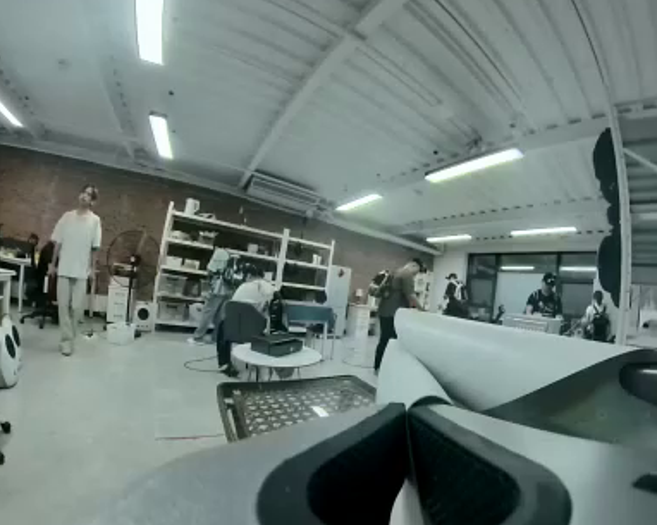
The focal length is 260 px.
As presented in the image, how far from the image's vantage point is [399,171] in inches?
142.70

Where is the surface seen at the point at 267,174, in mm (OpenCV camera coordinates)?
(-1136, -1574, 4741)

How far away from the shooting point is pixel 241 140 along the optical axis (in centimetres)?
360.2

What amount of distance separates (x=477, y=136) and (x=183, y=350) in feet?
14.299

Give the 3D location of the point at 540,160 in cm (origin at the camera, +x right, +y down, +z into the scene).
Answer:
(238.8, -126.3, 226.8)

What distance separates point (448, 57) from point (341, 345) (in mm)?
4531

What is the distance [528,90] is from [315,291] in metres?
4.702

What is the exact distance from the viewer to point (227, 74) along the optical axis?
2282 millimetres

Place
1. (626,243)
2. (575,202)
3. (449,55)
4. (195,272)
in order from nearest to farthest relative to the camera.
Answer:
1. (626,243)
2. (449,55)
3. (575,202)
4. (195,272)

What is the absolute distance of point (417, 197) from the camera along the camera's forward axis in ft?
14.412

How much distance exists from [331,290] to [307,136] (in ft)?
9.959

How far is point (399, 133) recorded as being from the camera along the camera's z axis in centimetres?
270.0

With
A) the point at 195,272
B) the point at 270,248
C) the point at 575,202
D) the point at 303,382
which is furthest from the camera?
the point at 270,248

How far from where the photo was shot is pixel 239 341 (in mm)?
2515

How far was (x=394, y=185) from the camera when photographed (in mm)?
3875

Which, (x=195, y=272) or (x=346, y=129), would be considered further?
(x=195, y=272)

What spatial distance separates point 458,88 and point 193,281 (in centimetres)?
439.6

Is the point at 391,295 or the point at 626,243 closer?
the point at 626,243

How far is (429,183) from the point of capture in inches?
147.86

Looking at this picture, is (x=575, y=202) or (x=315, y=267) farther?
(x=315, y=267)

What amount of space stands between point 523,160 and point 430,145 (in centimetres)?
115.5

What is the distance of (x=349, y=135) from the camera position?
2997 mm

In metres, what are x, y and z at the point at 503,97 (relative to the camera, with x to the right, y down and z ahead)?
(1.387, -1.468, 1.679)
